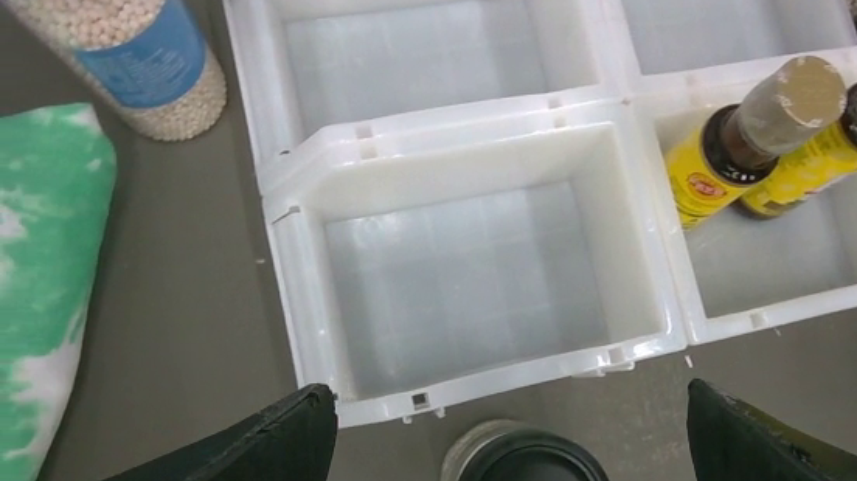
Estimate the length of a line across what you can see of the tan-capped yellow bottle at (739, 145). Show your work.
Actual span ≈ 8.7 cm
Opposite edges: (674, 192), (838, 75)
Span in pixels = √((838 - 674)² + (192 - 75)²) = 201 px
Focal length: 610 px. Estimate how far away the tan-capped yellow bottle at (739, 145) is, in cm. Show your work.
Distance = focal length · actual span / span in pixels = 610 · 8.7 / 201 = 26.4 cm
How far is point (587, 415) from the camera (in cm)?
34.7
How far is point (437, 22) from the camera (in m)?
0.359
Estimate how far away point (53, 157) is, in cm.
27.0
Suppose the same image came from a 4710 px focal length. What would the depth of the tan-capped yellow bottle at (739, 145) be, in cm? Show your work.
Distance = focal length · actual span / span in pixels = 4710 · 8.7 / 201 = 203.9 cm
